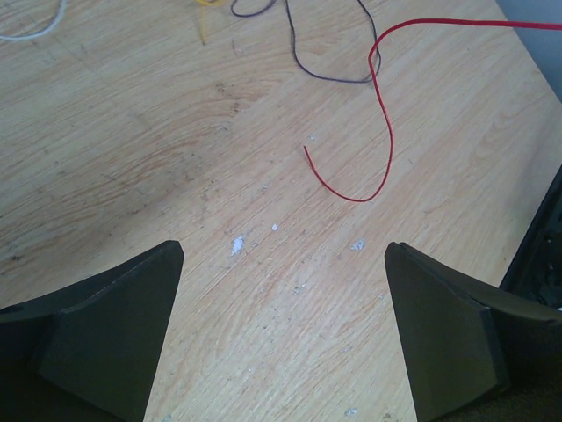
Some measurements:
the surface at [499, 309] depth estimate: 7.3 cm
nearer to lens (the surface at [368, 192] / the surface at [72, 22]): the surface at [72, 22]
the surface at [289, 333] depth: 27.6 cm
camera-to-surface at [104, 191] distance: 23.7 cm
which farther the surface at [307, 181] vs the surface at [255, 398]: the surface at [307, 181]
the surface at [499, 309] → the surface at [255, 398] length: 22.8 cm
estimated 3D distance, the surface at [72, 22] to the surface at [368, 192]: 27.8 cm
